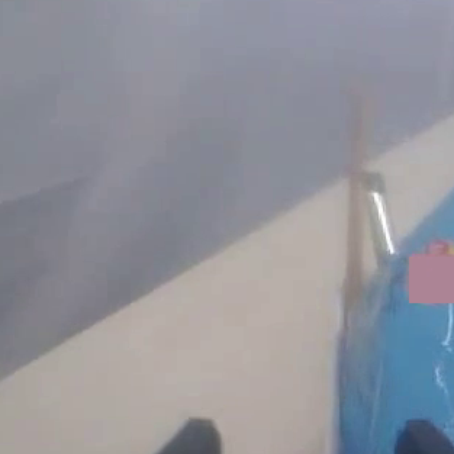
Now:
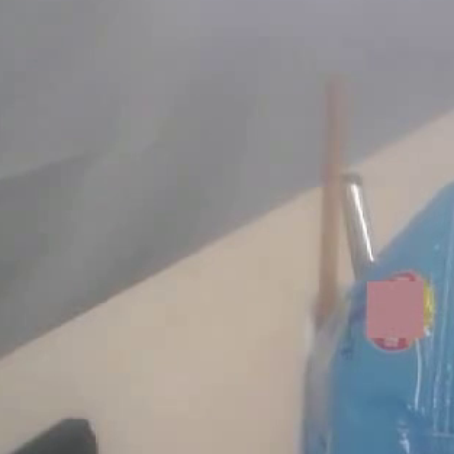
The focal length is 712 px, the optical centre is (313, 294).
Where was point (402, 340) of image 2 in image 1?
[437, 298]
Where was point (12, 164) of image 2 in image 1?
[18, 189]
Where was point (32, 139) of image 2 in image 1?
[38, 165]
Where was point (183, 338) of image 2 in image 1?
[205, 338]
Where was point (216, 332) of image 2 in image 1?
[236, 332]
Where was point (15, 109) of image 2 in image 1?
[22, 136]
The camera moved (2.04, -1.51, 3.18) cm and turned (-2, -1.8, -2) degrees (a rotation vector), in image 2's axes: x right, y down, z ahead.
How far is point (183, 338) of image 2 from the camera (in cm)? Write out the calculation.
Match in image 1: (205, 338)
Lens distortion: small
With the camera's turn undone = (205, 338) rotated by (2, 1.8, 2) degrees = (227, 310)
Shift in x = 227 − 183 = 44 px
Pixels from centre = 227 − 313 = -86 px
Depth = (focal length × move right − pixels from centre × move ahead) / shift = (712 × 2.04 − (-86) × 3.18) / 44 = (1452.48 − (-273.48)) / 44 = 1725.96 / 44 = 39.2 cm
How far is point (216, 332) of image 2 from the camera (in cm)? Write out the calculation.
Match in image 1: (236, 332)
Lens distortion: small
With the camera's turn undone = (236, 332) rotated by (2, 1.8, 2) degrees = (258, 305)
Shift in x = 258 − 216 = 42 px
Pixels from centre = 258 − 313 = -55 px
Depth = (focal length × move right − pixels from centre × move ahead) / shift = (712 × 2.04 − (-55) × 3.18) / 42 = (1452.48 − (-174.9)) / 42 = 1627.38 / 42 = 38.7 cm
